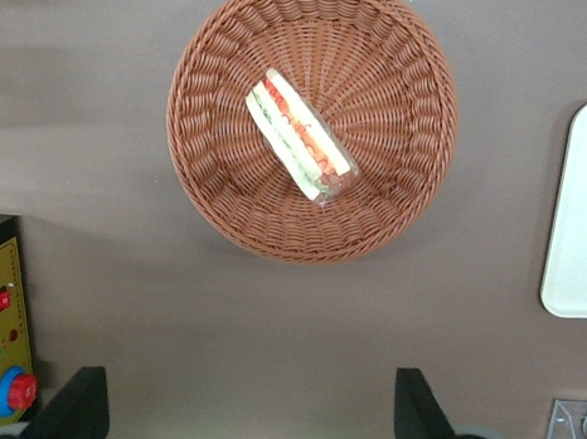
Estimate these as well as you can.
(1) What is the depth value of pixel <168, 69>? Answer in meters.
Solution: Approximately 0.532 m.
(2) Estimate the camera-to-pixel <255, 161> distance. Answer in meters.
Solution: Approximately 0.548 m.
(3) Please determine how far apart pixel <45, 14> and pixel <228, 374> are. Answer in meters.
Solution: Approximately 0.478 m.
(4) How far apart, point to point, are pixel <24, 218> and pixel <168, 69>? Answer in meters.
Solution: Approximately 0.254 m.
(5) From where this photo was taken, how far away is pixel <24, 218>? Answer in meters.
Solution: Approximately 0.586 m.
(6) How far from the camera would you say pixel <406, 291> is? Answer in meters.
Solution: Approximately 0.606 m.
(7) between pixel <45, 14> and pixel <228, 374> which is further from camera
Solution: Pixel <228, 374>.
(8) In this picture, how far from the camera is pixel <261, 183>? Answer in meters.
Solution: Approximately 0.556 m.
